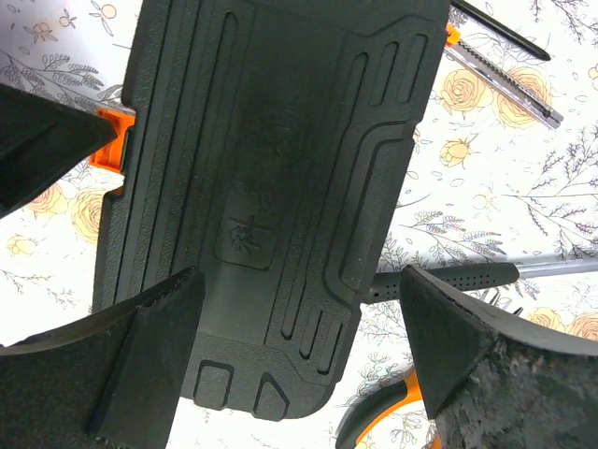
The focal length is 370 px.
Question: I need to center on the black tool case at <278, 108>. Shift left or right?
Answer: left

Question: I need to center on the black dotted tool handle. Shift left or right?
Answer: right

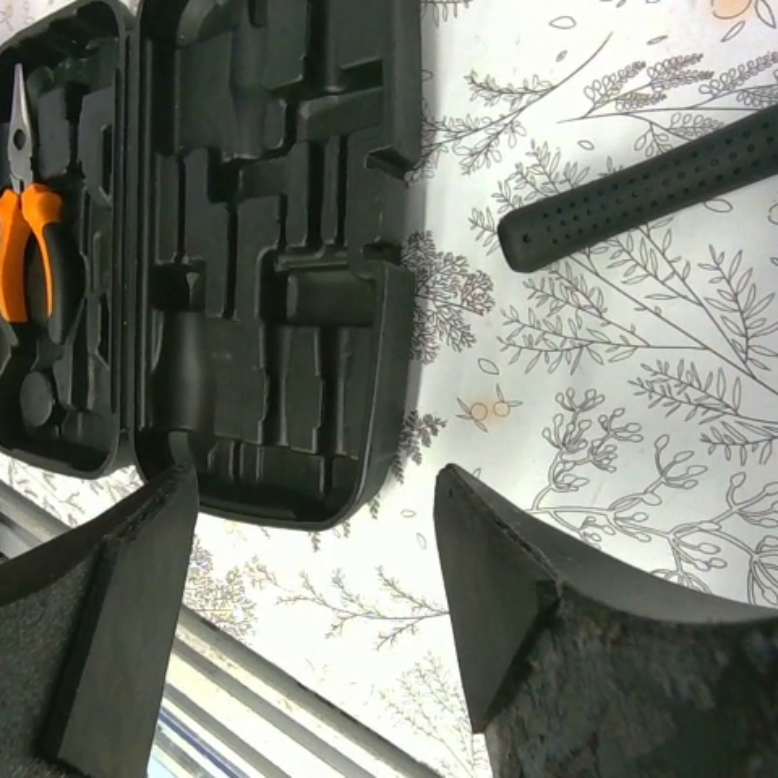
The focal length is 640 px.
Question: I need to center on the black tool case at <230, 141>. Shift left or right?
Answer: left

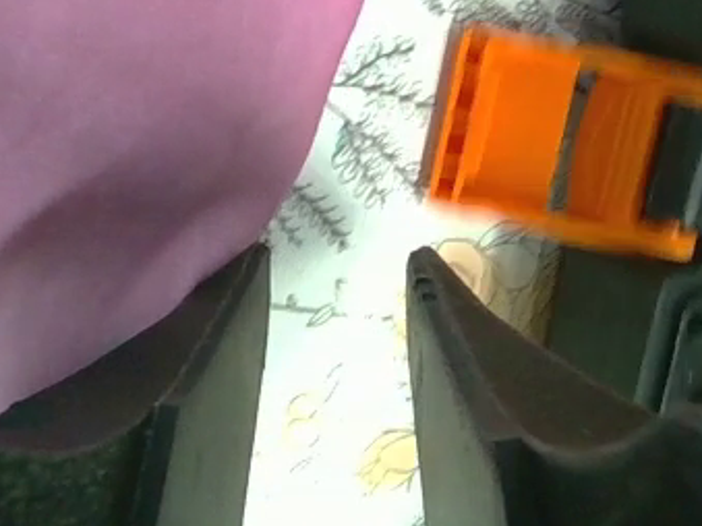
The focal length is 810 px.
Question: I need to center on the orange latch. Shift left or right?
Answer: right

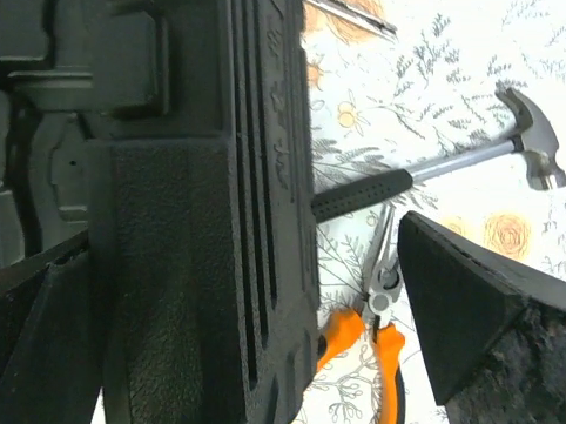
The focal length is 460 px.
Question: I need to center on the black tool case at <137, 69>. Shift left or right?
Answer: left

